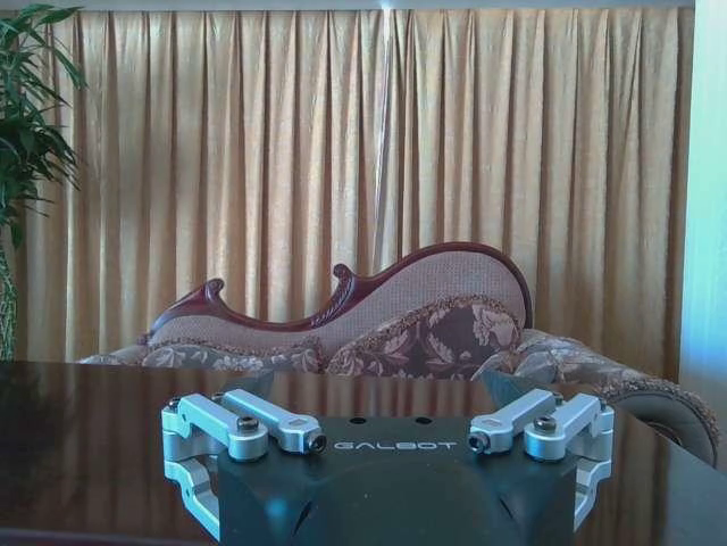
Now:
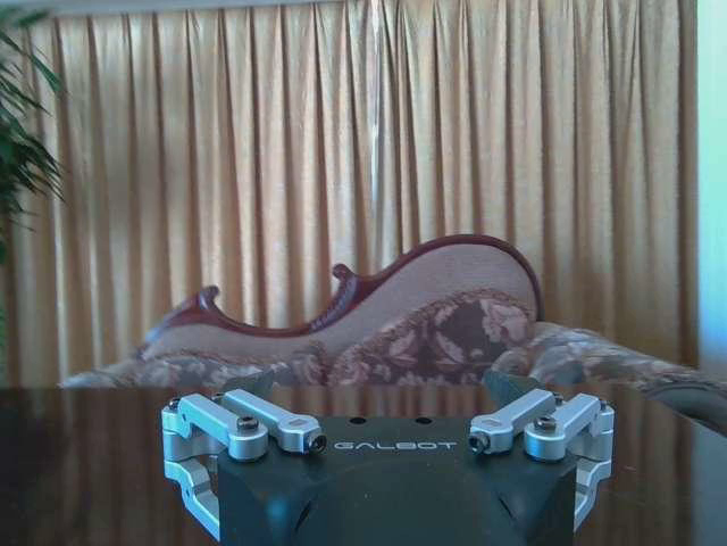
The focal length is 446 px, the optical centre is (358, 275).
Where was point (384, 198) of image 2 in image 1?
[386, 202]
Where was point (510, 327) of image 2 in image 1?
[498, 332]
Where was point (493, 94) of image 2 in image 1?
[496, 108]
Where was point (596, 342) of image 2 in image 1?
[577, 351]
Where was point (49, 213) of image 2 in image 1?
[63, 201]
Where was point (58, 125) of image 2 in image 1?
[76, 116]
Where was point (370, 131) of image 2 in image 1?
[376, 137]
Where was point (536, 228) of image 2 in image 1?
[531, 238]
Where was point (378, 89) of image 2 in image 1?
[386, 97]
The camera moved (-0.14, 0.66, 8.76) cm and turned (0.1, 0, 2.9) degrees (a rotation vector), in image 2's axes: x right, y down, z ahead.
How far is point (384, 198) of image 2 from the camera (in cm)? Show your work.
Match in image 1: (386, 202)
Lens distortion: small
With the camera's turn undone = (386, 202) rotated by (-0.1, 0, -2.9) degrees = (382, 201)
Disparity in y = 201 - 198 = 3 px, too small to triangulate
Estimated depth ≈ 233.3 cm
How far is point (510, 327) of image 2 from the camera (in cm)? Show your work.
Match in image 1: (498, 332)
Lens distortion: small
With the camera's turn undone = (498, 332) rotated by (-0.1, 0, -2.9) degrees = (501, 326)
Disparity in x = 501 - 510 = -9 px, too small to triangulate
Estimated depth ≈ 152.0 cm
